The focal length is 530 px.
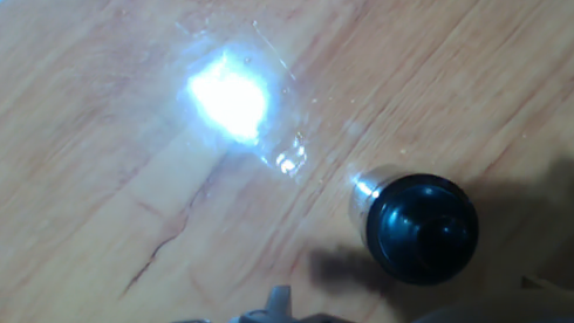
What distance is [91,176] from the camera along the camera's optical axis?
41.5 cm

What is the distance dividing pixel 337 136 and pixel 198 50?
0.125 metres

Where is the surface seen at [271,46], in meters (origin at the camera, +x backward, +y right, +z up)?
(-0.407, -0.012, 0.088)

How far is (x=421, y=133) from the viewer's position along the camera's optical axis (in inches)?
16.01

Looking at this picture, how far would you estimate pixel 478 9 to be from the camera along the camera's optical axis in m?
0.402

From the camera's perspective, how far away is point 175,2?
40.9cm

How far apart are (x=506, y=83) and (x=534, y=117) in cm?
3.4

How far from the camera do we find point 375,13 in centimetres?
40.4

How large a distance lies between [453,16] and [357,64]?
82mm

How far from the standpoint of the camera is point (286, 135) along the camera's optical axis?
409mm

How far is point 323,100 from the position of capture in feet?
1.337

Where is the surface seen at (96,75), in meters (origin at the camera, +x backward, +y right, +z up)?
(-0.412, -0.144, 0.065)

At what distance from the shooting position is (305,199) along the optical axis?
1.349ft

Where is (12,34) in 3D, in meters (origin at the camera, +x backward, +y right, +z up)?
(-0.413, -0.207, 0.096)

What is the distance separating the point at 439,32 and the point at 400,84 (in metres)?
0.050

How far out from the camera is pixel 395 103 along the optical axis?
406 millimetres

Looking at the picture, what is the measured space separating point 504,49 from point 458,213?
18.5 cm

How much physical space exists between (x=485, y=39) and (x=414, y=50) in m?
0.056
